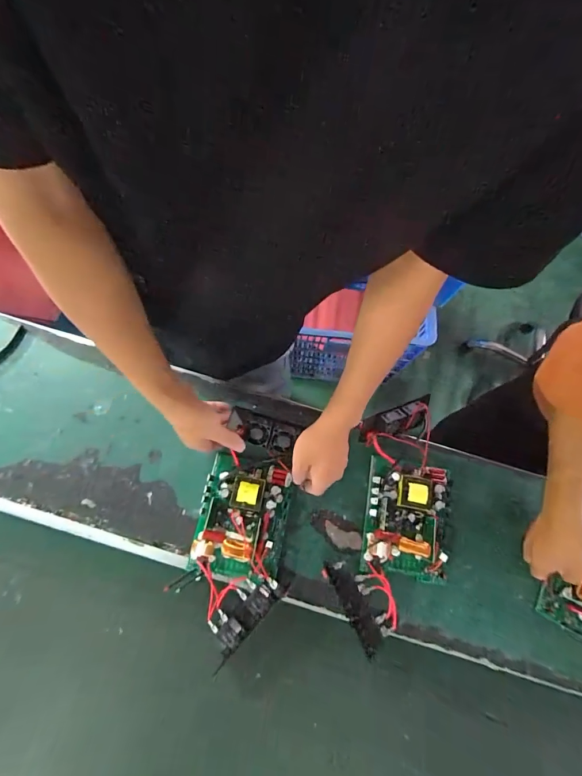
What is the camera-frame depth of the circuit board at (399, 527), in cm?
51.6
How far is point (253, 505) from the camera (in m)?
0.49
